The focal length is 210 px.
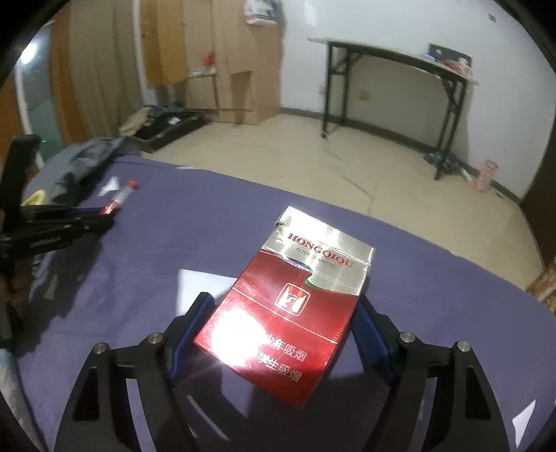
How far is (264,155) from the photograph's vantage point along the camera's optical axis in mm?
1124

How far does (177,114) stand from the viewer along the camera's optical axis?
60.58 inches

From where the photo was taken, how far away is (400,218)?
2.587ft

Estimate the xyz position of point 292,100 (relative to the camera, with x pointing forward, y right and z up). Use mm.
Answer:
(1557, 133, 1174)

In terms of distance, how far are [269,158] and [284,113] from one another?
88.0cm

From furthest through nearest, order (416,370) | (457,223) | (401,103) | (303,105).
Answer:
(303,105), (401,103), (457,223), (416,370)

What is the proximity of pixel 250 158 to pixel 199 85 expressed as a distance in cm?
102.8

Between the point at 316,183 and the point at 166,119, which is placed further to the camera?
the point at 166,119

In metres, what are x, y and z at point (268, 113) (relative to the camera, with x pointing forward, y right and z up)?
(1.642, -0.072, 1.088)

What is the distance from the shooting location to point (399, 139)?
1.309 metres

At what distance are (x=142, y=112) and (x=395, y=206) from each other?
6.744ft

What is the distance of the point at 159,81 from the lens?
1.302 m

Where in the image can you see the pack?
(295, 306)

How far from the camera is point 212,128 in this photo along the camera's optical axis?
1508mm

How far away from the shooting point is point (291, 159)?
3.579 feet

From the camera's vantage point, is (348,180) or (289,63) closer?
(348,180)

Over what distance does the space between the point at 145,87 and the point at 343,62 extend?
1.858 meters

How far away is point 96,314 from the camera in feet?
0.336
